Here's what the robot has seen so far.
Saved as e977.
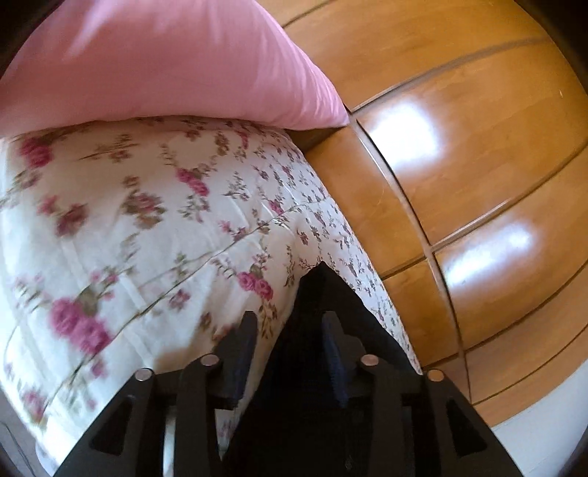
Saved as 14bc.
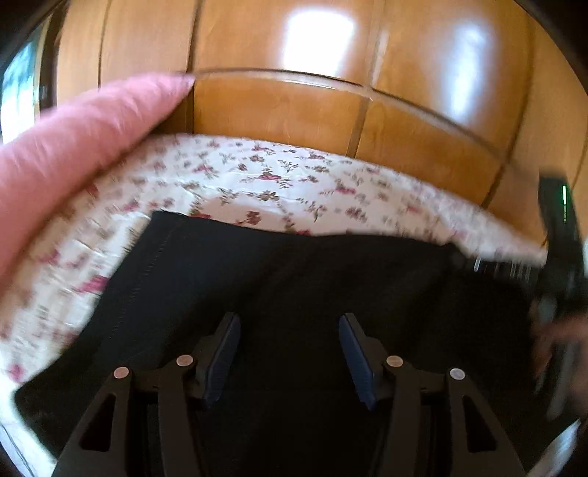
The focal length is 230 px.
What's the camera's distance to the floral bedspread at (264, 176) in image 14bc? 28.0 cm
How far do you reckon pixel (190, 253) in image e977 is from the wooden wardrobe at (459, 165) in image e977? 58.0 cm
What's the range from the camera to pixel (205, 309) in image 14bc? 11.4 cm
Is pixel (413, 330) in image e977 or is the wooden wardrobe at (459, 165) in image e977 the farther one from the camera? Pixel (413, 330) in image e977
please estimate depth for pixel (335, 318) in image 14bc 12.3 cm
